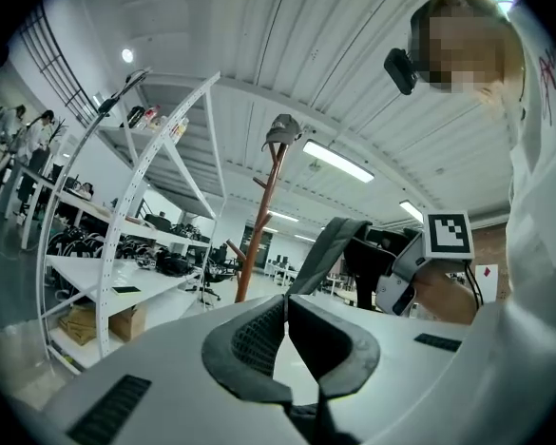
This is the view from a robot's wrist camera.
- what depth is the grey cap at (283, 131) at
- 0.52 metres.
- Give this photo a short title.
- Gripper view in a workshop
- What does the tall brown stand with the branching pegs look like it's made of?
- Wood
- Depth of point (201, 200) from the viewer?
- 1.31 metres.
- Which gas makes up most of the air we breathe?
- Nitrogen
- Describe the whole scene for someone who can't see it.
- A wide-angle view looks past dark gripper jaws over a pale tabletop in a large, bright workshop. White shelves holding assorted gear stand on the left, and a brown stand rises near the middle. On the right, a person in white is close to the camera, near a device with a black-and-white square marker.
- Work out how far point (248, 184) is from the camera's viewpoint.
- 4.02 metres.
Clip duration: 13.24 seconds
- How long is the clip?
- The clip lasts 13.24 seconds.
